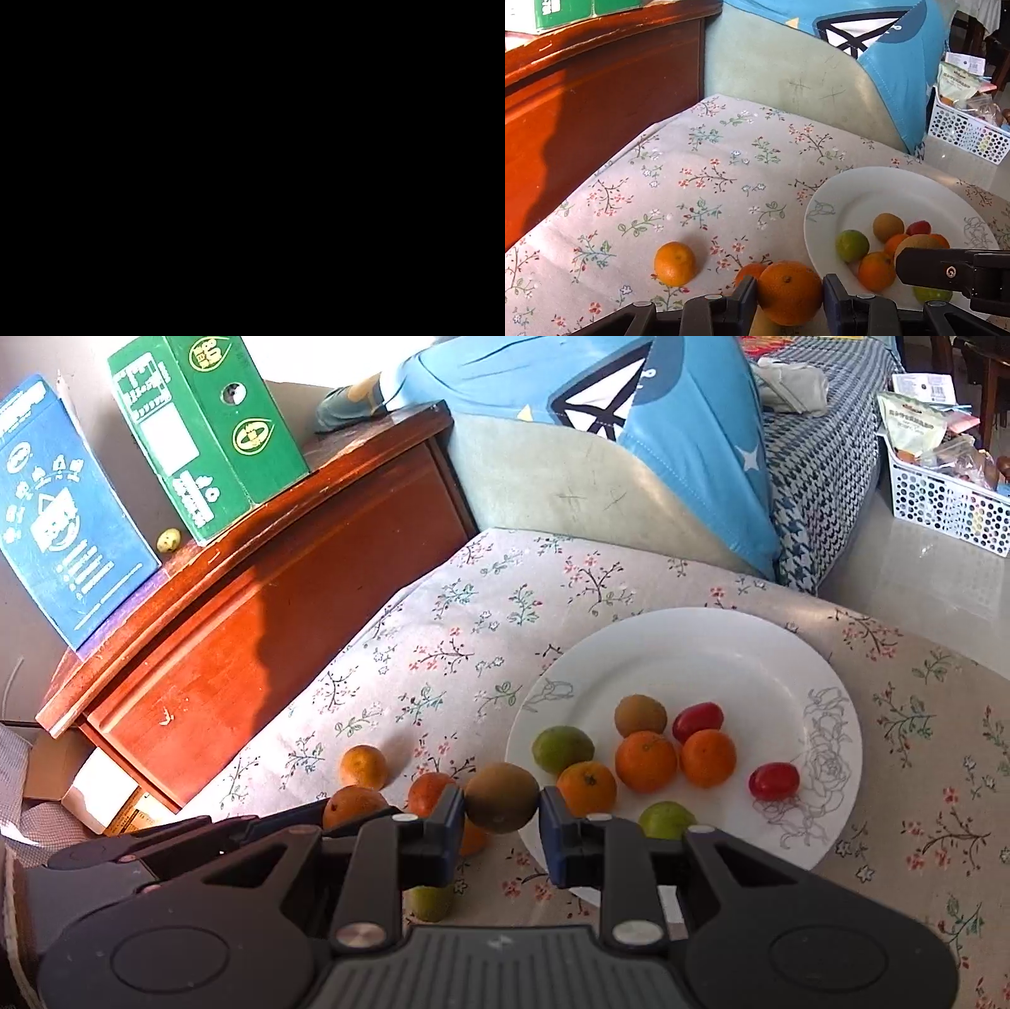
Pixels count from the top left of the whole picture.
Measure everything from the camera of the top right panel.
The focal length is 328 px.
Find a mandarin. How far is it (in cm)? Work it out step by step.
Pixel: (675, 262)
Edge pixels: (661, 246), (688, 282)
Size in pixels = √((688 - 661)² + (282 - 246)²) = 45 px
Actual size ≈ 3.4 cm
Distance = focal length × actual size / size in pixels = 328 × 3.4 / 45 = 24.8 cm
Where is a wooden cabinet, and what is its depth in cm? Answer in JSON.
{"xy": [573, 99], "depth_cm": 26.2}
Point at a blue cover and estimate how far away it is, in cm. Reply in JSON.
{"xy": [836, 11], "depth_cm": 34.5}
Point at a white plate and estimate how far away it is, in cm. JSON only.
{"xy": [880, 186], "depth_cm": 34.8}
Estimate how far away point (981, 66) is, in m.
1.23
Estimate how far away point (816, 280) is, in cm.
15.2
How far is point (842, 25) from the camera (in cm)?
35.1
